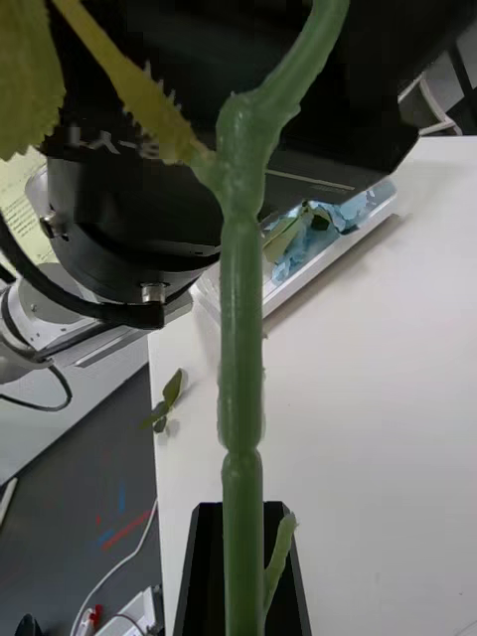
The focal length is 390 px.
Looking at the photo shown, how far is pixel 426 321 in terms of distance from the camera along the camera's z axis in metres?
0.44

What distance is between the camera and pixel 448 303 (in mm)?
437

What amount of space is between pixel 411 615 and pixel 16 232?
1939 millimetres

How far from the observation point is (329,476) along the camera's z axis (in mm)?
384

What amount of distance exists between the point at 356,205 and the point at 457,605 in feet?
1.64

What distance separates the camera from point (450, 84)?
7.639ft

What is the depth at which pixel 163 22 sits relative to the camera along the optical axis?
0.249ft

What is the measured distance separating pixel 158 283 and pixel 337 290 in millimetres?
464

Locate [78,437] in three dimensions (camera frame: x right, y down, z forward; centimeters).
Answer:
(-106.0, 80.9, 265.2)

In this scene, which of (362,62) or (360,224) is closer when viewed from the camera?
(362,62)

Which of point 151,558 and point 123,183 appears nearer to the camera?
point 123,183

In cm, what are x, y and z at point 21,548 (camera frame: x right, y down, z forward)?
(-117.1, 126.5, 213.3)

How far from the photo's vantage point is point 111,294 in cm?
18.5

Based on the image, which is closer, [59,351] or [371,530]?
[59,351]

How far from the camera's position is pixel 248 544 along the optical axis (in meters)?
0.07

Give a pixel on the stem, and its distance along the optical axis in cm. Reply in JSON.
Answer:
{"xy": [242, 397], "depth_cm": 6.6}

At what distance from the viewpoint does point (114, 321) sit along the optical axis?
0.517 feet

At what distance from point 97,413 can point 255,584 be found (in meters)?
2.87
